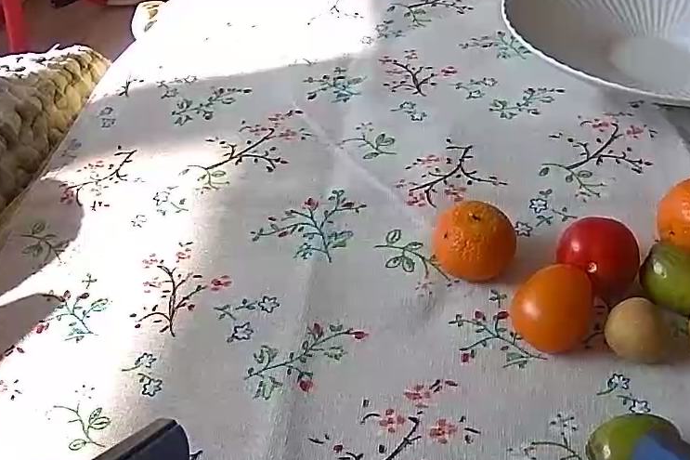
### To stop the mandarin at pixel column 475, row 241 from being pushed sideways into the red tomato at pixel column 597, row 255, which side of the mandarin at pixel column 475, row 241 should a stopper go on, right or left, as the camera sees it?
right

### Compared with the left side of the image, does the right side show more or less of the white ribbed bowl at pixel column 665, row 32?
more

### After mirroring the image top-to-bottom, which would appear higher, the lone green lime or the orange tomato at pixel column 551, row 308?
the lone green lime

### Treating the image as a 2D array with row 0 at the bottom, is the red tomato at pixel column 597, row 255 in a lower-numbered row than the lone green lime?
no

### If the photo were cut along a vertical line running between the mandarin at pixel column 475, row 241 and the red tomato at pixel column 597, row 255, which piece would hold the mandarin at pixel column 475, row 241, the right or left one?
left

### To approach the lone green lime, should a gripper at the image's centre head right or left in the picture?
right

